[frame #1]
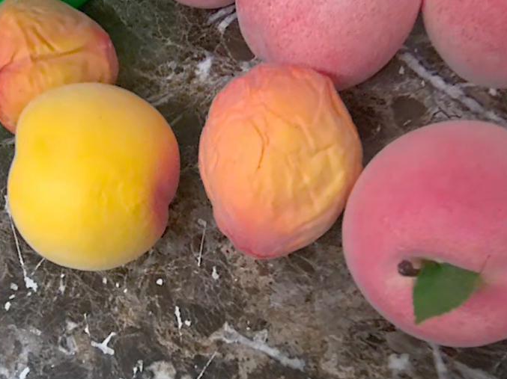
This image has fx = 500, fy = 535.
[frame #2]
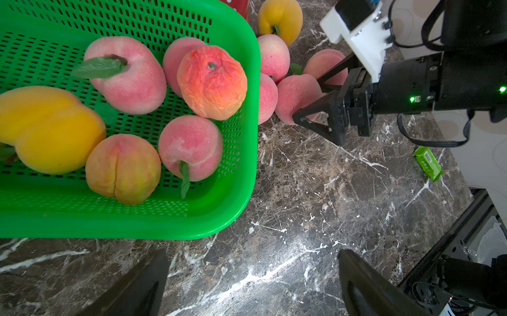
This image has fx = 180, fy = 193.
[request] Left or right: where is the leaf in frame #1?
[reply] right
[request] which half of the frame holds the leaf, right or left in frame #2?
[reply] left
